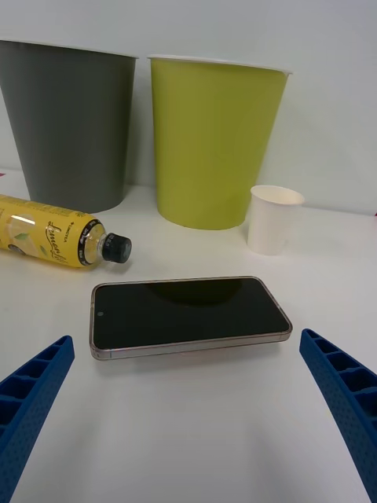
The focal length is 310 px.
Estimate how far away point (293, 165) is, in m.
0.593
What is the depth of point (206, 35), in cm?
50.1
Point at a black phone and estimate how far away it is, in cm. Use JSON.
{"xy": [188, 313], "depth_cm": 25.7}
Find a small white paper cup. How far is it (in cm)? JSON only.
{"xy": [273, 218], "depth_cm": 40.1}
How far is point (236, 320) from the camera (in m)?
0.256
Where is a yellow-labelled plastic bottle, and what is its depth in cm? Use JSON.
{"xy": [55, 233], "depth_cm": 32.9}
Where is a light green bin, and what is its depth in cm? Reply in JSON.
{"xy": [214, 141], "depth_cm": 41.4}
